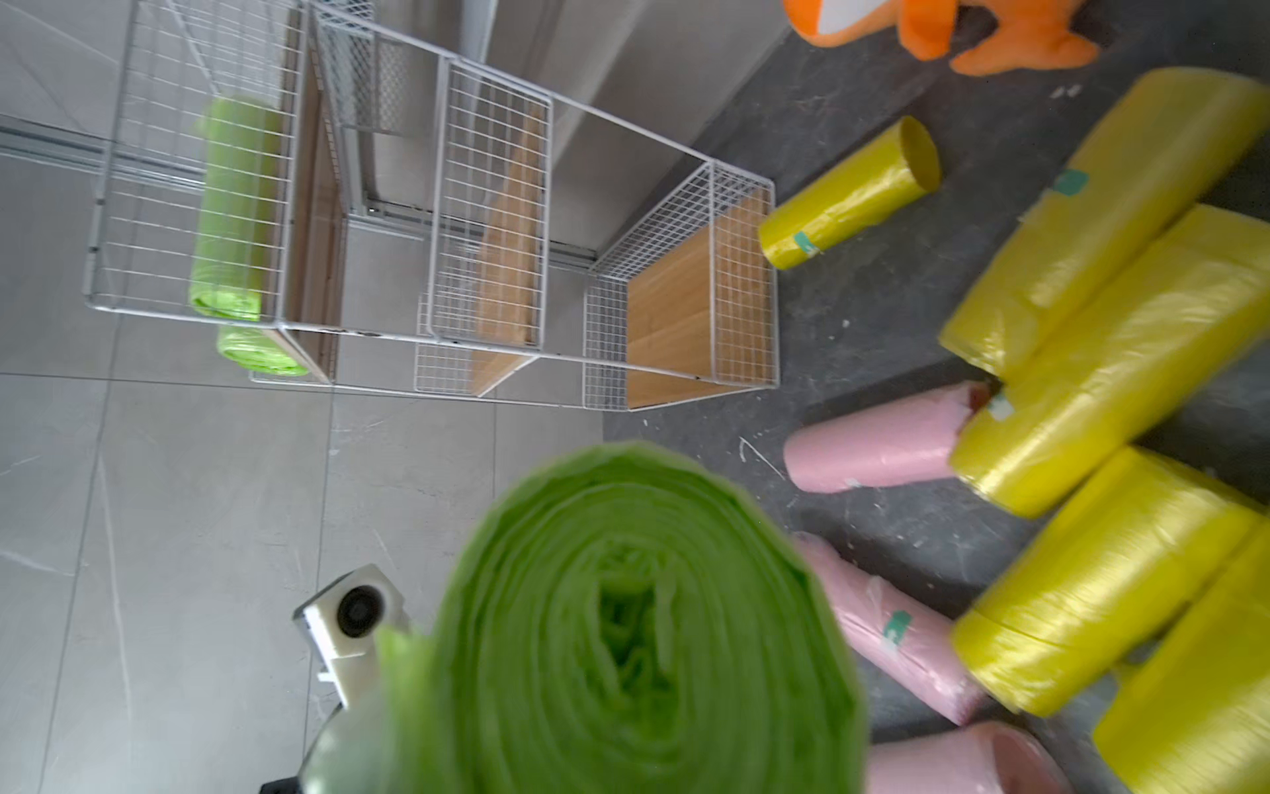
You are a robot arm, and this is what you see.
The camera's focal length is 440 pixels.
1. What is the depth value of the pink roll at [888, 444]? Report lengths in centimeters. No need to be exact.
Estimated at 30 cm.
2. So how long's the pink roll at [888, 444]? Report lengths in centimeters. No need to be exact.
12 cm, roughly.
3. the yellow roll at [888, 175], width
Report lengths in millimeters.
My estimate is 50 mm.
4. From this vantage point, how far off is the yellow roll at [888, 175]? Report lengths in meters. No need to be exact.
Depth: 0.31 m.
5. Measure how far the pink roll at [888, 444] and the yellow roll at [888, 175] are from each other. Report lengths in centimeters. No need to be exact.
Around 17 cm, point to point.
